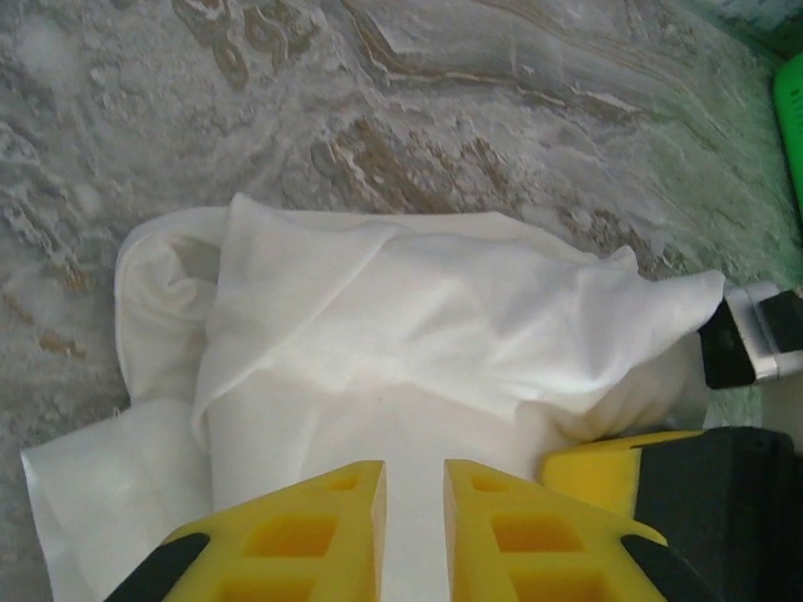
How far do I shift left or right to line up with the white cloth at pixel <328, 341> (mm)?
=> left: 26
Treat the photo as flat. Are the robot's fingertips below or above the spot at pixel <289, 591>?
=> above
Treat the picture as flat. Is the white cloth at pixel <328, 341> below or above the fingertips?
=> above
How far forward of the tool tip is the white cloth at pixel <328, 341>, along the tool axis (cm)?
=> 6.2
